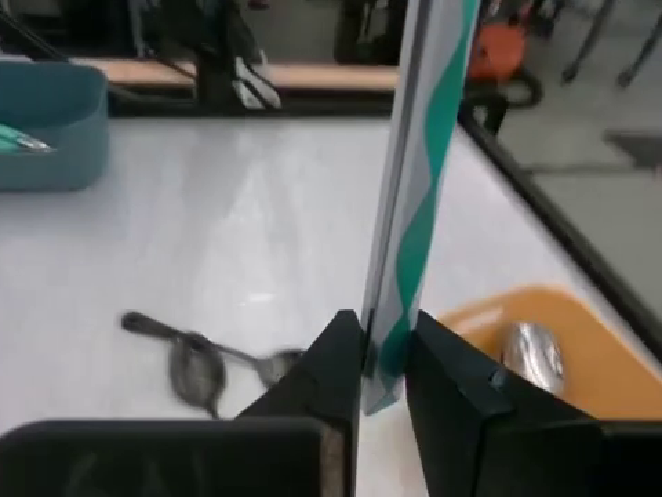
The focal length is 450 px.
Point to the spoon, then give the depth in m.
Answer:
(196, 370), 0.320 m

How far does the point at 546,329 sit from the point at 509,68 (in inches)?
125.08

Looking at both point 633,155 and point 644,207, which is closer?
point 644,207

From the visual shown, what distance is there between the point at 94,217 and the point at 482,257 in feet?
1.303

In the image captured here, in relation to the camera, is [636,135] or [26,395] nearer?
[26,395]

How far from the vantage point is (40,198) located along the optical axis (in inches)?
17.69

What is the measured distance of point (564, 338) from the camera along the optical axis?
340 millimetres

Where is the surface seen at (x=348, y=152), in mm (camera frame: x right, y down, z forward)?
(23, -126, 586)

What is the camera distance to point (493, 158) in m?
0.618

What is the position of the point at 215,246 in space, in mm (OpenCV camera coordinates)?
(-111, -2, 433)

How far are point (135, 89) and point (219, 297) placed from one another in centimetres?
38.0

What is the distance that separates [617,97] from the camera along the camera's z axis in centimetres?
330.8

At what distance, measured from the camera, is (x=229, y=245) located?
1.432 ft

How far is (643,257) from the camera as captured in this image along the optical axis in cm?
202.8

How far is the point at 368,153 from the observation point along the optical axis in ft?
1.936

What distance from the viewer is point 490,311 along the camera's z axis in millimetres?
327

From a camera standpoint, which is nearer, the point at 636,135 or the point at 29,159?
the point at 29,159

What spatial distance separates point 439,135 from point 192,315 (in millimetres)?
337
